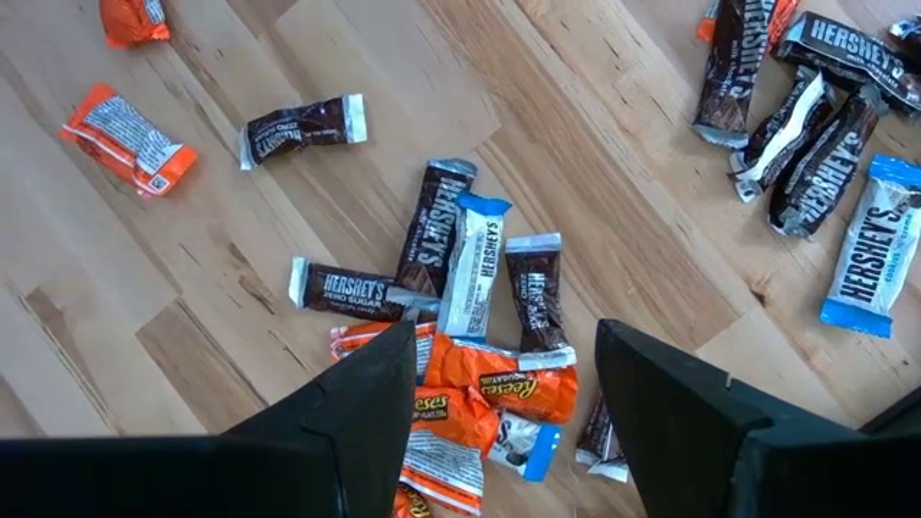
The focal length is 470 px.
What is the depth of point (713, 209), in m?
0.264
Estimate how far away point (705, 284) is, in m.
0.265
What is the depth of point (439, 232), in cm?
26.4
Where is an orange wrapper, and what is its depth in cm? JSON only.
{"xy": [107, 128], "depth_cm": 27.6}
